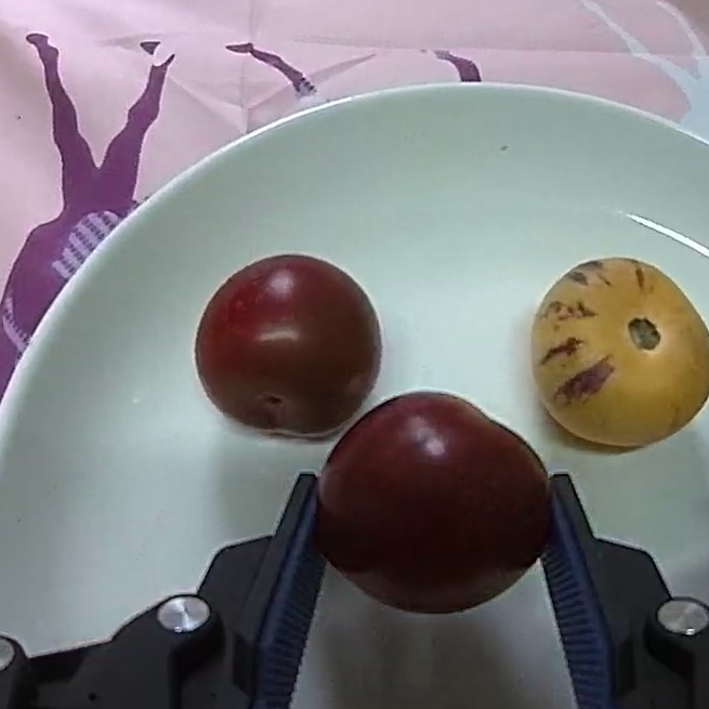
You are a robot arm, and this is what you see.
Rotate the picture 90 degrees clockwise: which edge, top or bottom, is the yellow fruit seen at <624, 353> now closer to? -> bottom
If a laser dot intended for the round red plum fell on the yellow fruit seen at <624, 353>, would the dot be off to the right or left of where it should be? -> right
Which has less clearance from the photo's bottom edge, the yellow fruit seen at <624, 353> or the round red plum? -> the round red plum
